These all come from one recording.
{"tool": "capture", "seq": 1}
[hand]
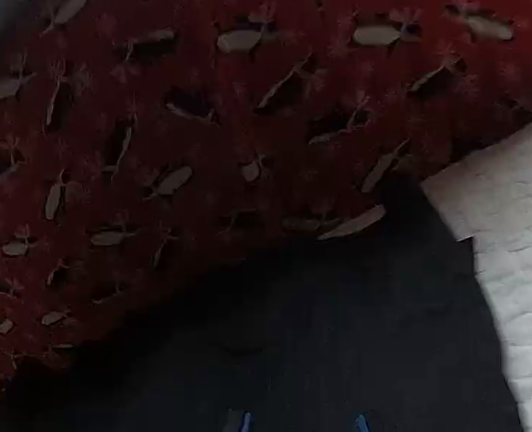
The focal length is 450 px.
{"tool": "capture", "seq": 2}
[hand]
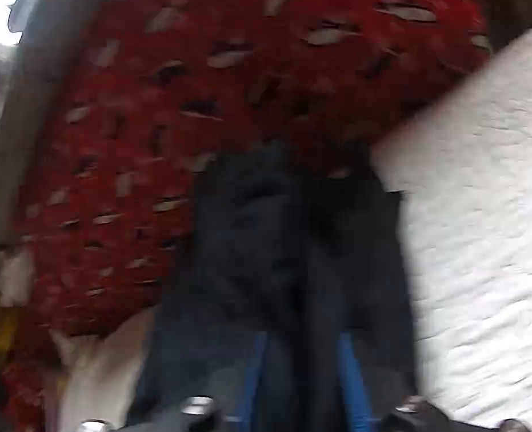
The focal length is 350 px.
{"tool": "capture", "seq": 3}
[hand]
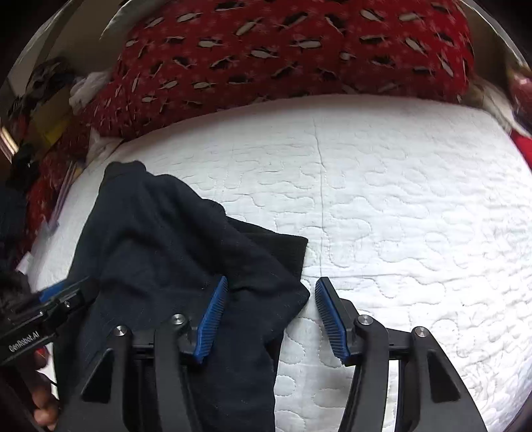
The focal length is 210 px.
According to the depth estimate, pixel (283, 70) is 11.0 inches from the camera.
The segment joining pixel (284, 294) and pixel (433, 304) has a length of 3.7 inches.
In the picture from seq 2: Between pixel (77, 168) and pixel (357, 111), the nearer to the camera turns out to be pixel (357, 111).
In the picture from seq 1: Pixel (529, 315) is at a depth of 7.2 inches.
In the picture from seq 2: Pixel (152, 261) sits 20.9 inches from the camera.
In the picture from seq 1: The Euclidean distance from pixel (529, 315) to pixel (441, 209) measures 4.5 inches.
